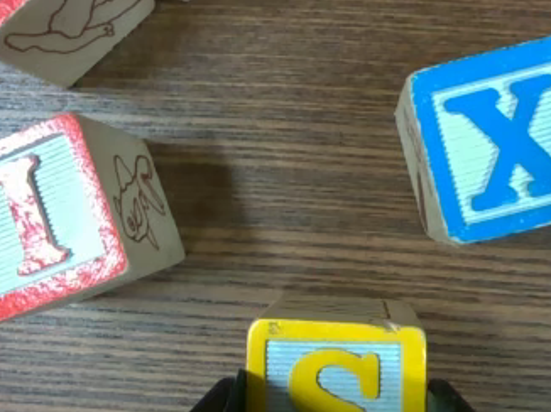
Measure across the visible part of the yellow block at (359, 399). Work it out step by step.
Real span ≈ 2.8 cm
Endpoints: (246, 398), (424, 401)
Span in the image = √((424 − 246)² + (401 − 398)²) = 178 px
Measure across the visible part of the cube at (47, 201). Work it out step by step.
Real span ≈ 3.1 cm
Endpoints: (22, 131), (83, 297)
Span in the image = √((83 − 22)² + (297 − 131)²) = 177 px
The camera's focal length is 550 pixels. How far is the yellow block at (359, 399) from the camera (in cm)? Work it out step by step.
Depth = focal length × real span / span in the image = 550 × 2.8 / 178 = 8.7 cm
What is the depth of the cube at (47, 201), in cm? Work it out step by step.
Depth = focal length × real span / span in the image = 550 × 3.1 / 177 = 9.6 cm
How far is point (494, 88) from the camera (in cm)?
9.0
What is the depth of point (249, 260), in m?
0.124
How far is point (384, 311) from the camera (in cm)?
10.2
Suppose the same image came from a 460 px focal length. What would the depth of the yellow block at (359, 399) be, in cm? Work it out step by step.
Depth = focal length × real span / span in the image = 460 × 2.8 / 178 = 7.2 cm
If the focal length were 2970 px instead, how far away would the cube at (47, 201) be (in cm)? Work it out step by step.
Depth = focal length × real span / span in the image = 2970 × 3.1 / 177 = 52.0 cm
